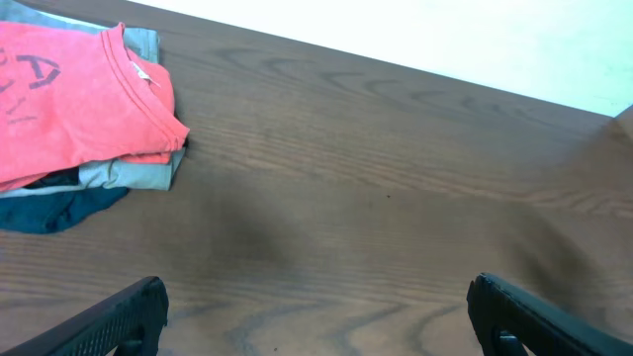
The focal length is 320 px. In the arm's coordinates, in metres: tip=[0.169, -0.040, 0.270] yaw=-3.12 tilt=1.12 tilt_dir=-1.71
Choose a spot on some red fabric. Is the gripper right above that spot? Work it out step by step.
Red fabric: pixel (86, 113)
Spot straight below the gripper: below the picture
Gap right in the picture ~ -0.184 m
Gap up in the picture ~ 0.212 m
Picture right, in the arm's axes = (cos(yaw), sin(yaw)) = (cos(-3.12), sin(-3.12)) = (-1.000, -0.022)
Picture up, in the arm's axes = (-sin(yaw), cos(yaw)) = (0.022, -1.000)
Move = gap right * picture right + gap up * picture up = -0.184 * (-1.000, -0.022) + 0.212 * (0.022, -1.000) = (0.189, -0.208) m
Target = tip + move = (0.169, -0.040) + (0.189, -0.208) = (0.358, -0.248) m
Length of the move = sqrt(0.189**2 + (-0.208)**2) = 0.281 m
Lined up (within 0.02 m)? 0.281 >= 0.02, so no
